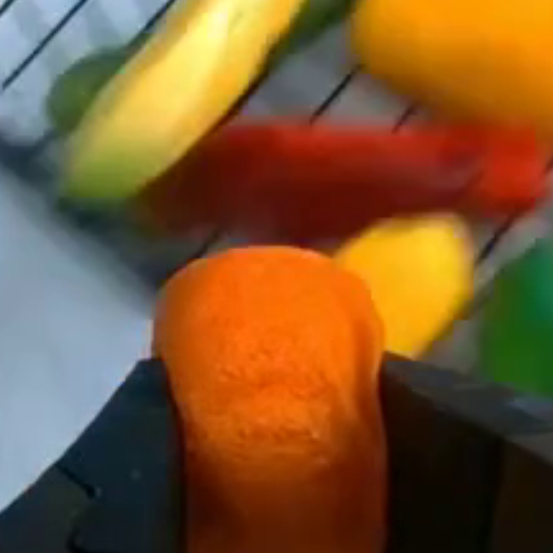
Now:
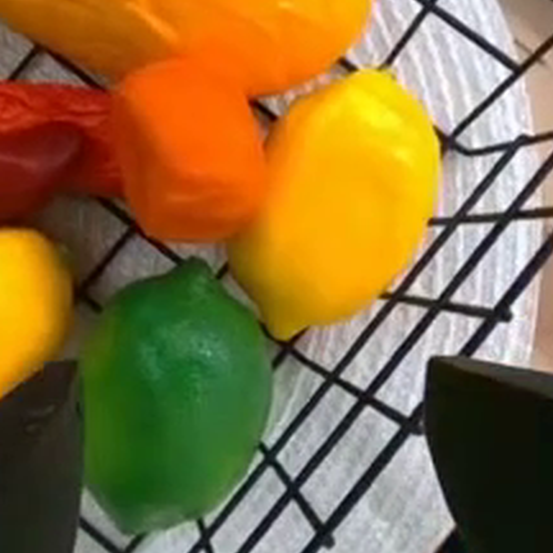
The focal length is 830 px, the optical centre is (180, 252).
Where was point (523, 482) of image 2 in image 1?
on the gripper
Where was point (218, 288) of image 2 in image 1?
out of view
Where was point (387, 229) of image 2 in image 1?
out of view
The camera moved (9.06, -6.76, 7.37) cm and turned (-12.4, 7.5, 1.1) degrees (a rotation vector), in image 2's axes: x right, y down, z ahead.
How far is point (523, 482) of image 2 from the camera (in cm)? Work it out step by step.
Same point in image 1: it moves with the camera, so can't triangulate
Estimated depth: about 8.2 cm
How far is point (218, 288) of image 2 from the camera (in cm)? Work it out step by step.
Same point in image 1: out of view, so can't triangulate
Estimated depth: about 21.1 cm
